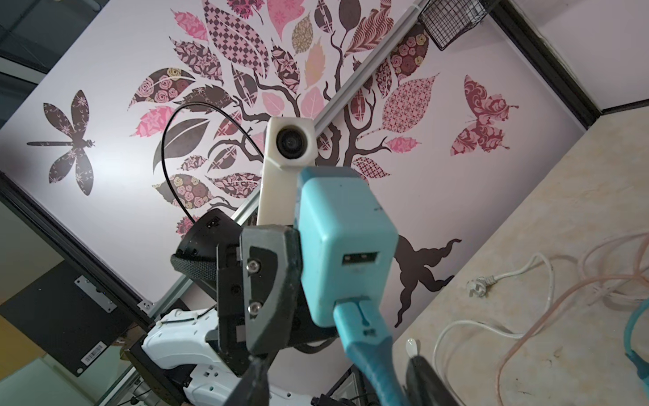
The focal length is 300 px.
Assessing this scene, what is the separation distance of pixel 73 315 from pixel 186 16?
725mm

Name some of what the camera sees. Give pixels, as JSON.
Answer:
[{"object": "teal cable", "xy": [379, 379]}]

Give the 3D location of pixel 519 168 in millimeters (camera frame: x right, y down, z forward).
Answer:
(474, -78, 708)

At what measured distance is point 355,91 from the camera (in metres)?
0.669

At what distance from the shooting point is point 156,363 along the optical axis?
1.418 feet

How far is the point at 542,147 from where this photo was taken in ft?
2.308

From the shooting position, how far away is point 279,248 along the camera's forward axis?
12.4cm

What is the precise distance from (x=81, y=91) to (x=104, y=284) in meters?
0.401

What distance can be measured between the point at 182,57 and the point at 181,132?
0.498ft

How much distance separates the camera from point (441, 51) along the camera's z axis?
0.685 metres

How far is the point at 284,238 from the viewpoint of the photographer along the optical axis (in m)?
0.117

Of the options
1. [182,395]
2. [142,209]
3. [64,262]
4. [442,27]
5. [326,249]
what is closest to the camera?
[326,249]

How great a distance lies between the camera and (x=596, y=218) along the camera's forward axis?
45.6cm

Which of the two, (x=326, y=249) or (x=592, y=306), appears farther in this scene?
(x=592, y=306)

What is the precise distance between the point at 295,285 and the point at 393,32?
0.674 metres

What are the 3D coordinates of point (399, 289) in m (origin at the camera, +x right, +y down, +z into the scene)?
(0.186, 0.199, 0.733)

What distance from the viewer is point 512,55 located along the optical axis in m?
0.686

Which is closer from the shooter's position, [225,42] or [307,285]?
[307,285]
